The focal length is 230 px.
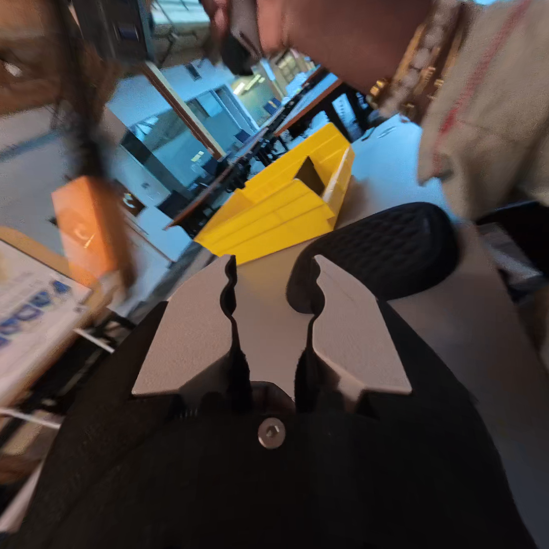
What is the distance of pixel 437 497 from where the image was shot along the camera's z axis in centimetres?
4.1

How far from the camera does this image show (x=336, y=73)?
186 millimetres

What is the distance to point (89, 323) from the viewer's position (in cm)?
146.7

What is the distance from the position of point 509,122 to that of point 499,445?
170 mm

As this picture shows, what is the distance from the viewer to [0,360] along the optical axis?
0.36 meters

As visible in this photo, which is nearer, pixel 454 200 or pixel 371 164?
pixel 454 200

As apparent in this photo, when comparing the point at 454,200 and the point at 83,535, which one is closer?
the point at 83,535

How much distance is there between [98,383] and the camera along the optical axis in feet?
0.21

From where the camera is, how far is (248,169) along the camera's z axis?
12.527 ft

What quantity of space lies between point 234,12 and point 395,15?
11.5 centimetres

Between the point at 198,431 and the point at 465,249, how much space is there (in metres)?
0.24

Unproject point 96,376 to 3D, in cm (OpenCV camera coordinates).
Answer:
(-5.0, 2.9, 6.5)

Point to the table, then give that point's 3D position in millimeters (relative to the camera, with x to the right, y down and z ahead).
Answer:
(460, 341), at (125, 45, 155)

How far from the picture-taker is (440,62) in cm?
14.5

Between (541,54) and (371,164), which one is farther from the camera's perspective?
(371,164)

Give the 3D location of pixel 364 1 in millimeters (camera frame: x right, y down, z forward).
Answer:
(58, -177, 149)

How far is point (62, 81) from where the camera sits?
11.969 feet

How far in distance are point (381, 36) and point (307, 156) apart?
310 mm
